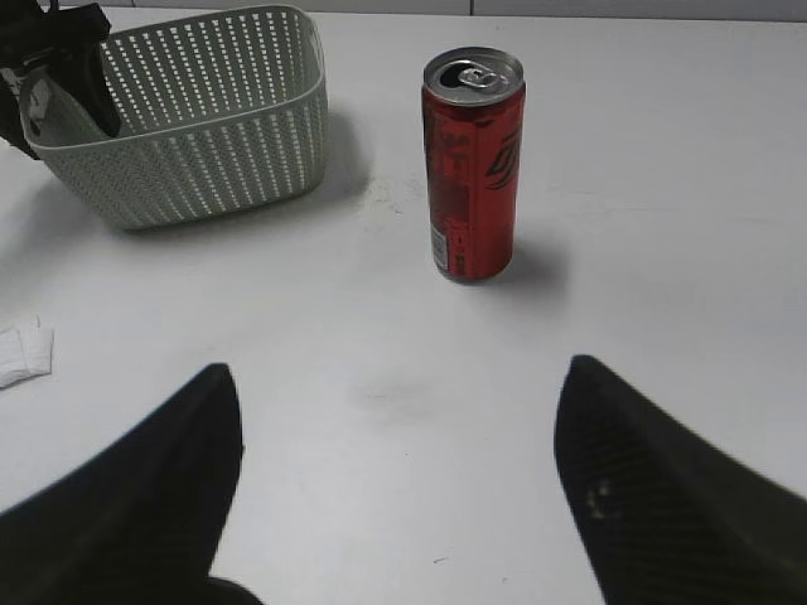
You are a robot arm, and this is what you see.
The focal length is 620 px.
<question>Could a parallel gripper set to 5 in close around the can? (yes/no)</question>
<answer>Yes.</answer>
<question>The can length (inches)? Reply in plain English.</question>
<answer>Looks like 5.6 in.</answer>
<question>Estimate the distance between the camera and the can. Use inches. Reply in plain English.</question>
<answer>It's about 12.7 in away.</answer>
